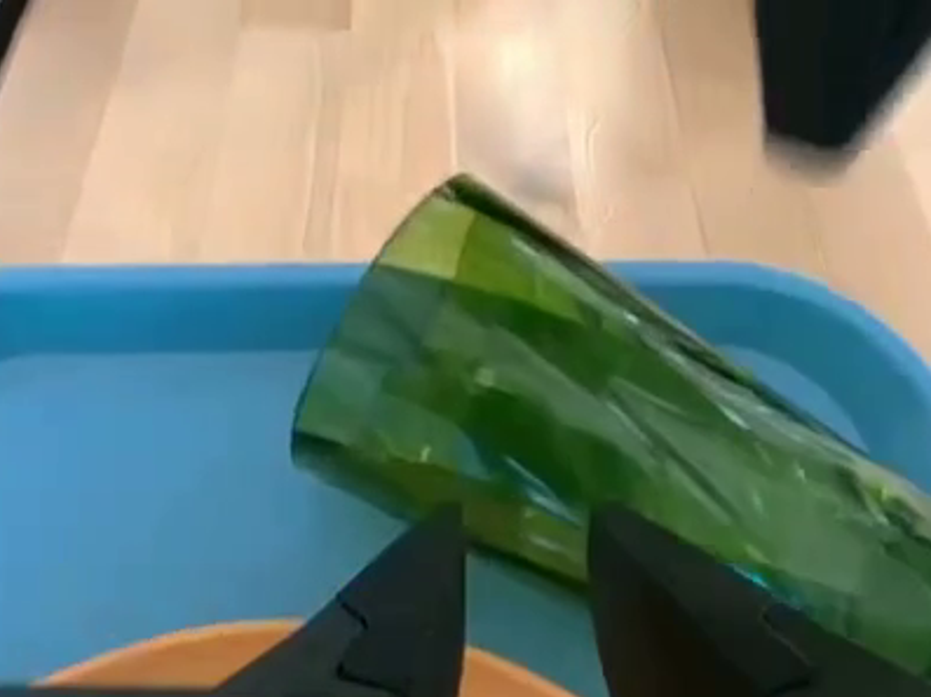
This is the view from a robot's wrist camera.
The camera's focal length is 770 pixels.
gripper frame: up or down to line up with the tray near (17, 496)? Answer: down
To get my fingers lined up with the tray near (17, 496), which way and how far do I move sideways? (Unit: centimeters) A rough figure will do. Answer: left: 14 centimeters
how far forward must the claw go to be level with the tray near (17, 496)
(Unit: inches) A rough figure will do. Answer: 4 inches
